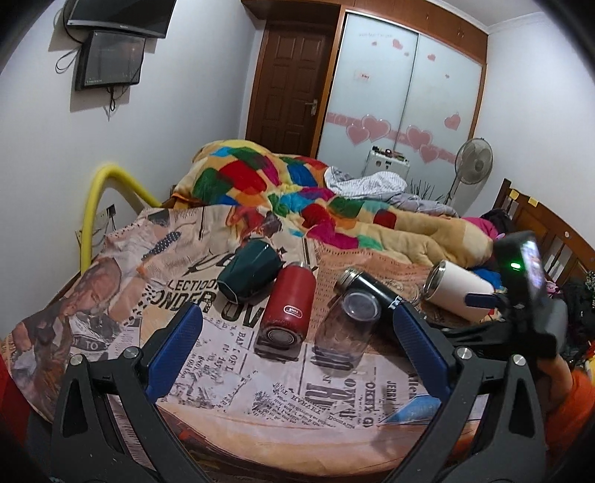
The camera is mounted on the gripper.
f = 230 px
camera frame: the location of the red flask seen at <288, 310> relative to the dark green cup seen at <247, 271>, as left/right, up/down, forward/back distances?
[A] 5.8 centimetres to the right / 3.9 centimetres up / 4.9 centimetres back
[B] 5.8 centimetres to the right / 3.9 centimetres down / 4.9 centimetres back
[C] 5.8 centimetres to the left / 3.9 centimetres up / 4.9 centimetres back
[D] 5.8 centimetres to the left / 3.9 centimetres down / 4.9 centimetres back
Answer:
[B] 5.8 centimetres to the right / 3.9 centimetres down / 4.9 centimetres back
Hey, quick question: would the dark green cup be narrow enough for the gripper if the fingers open to 3.3 centimetres?
[A] No
[B] Yes
Answer:
[A] No
